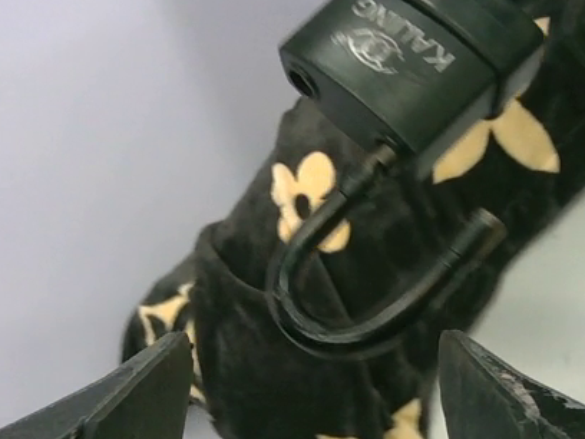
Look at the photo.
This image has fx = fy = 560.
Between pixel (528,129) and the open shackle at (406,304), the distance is 0.41 m.
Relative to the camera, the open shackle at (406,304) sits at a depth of 0.13 m.
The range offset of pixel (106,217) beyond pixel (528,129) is 0.17 m.
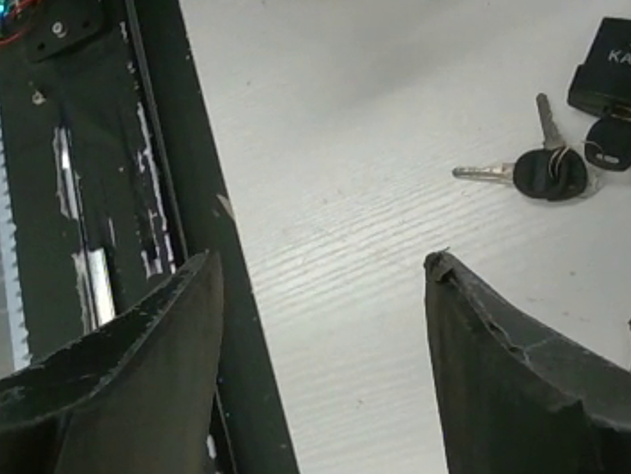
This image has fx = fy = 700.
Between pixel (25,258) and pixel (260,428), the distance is 0.20 m.
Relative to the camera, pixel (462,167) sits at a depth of 0.39 m.
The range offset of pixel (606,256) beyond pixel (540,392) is 0.28 m.
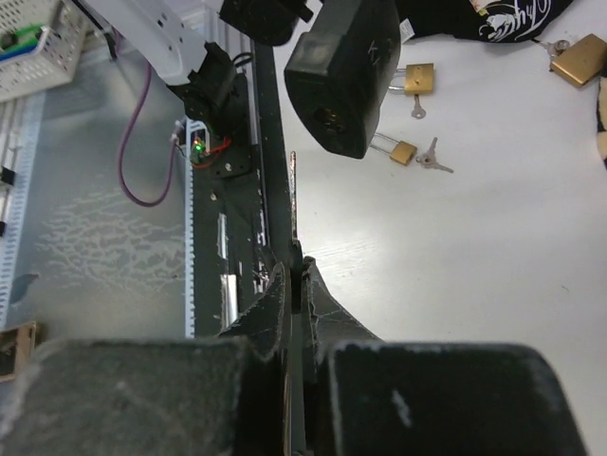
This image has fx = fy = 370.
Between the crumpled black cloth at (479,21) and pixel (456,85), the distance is 0.09 m.
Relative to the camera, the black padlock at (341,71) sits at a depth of 0.12 m.
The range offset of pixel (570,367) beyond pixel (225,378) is 0.36 m.
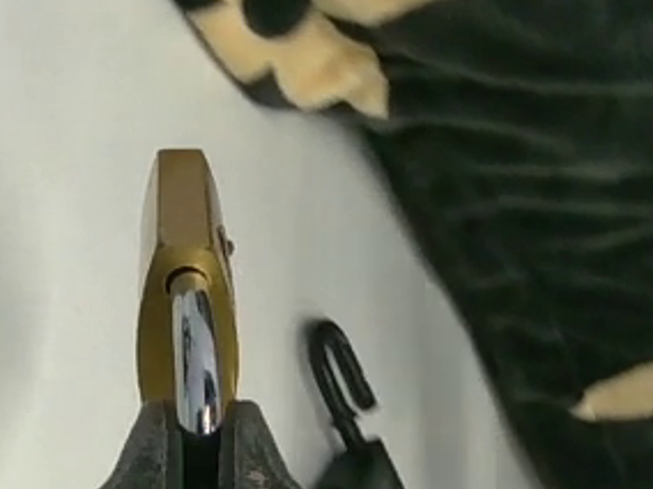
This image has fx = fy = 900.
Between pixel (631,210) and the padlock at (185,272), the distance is 0.36 m.
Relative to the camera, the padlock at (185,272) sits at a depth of 0.15 m.
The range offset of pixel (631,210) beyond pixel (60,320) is 0.21 m.
